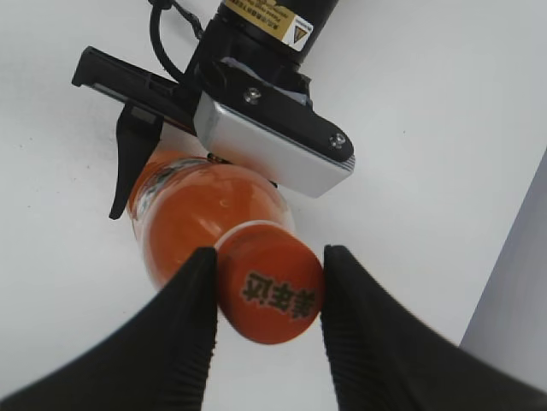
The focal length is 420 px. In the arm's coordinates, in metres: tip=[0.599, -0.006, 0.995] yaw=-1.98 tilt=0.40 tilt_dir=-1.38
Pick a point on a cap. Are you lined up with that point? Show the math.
Cap: pixel (269, 292)
Where the gripper would land: (271, 278)
Gap right in the image: about -0.005 m
Gap up in the image: about 0.002 m
Image right, in the arm's axes = (cos(yaw), sin(yaw)) = (cos(-1.98), sin(-1.98)) = (-0.398, -0.917)
Image up, in the arm's axes = (-sin(yaw), cos(yaw)) = (0.917, -0.398)
Move = gap right * image right + gap up * image up = -0.005 * (-0.398, -0.917) + 0.002 * (0.917, -0.398) = (0.004, 0.004) m
Goal = tip + move = (0.599, -0.006) + (0.004, 0.004) = (0.603, -0.002) m
Distance to move = sqrt(0.004^2 + 0.004^2) = 0.006 m
Lined up (within 0.02 m)? 0.006 < 0.02, so yes
